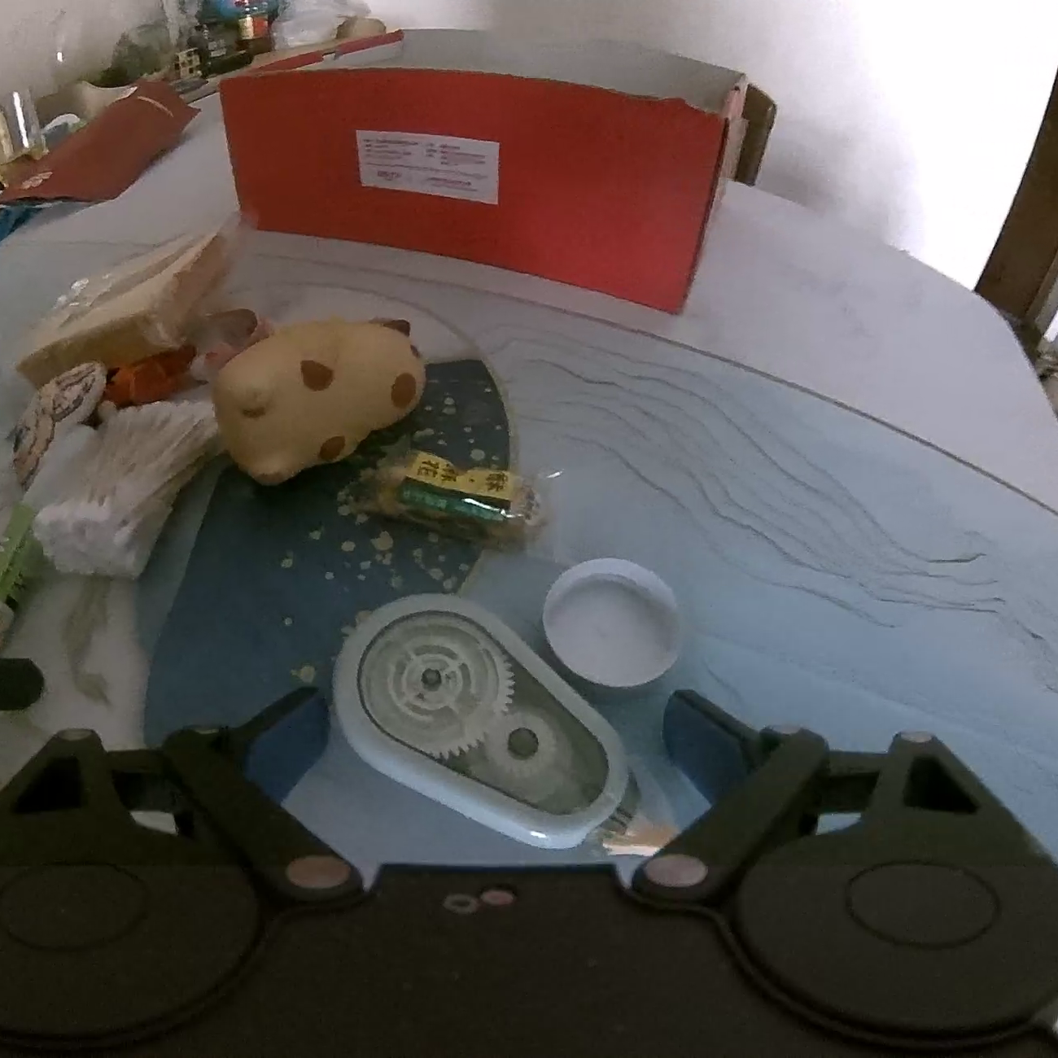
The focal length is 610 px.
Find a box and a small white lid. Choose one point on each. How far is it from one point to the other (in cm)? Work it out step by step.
Box: at (573, 163), depth ≈ 23.2 cm
Small white lid: at (609, 611), depth ≈ 16.9 cm
Gap across the image ≈ 19.3 cm
Depth gap = 23.2 - 16.9 = 6.3 cm
Straight-line distance = √(gap across the image² + depth gap²) = √(19.3² + 6.3²) = 20.3 cm
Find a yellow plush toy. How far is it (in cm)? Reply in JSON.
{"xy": [301, 398], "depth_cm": 17.5}
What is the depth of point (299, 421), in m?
0.18
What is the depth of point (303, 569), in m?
0.19
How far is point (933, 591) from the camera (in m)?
0.19
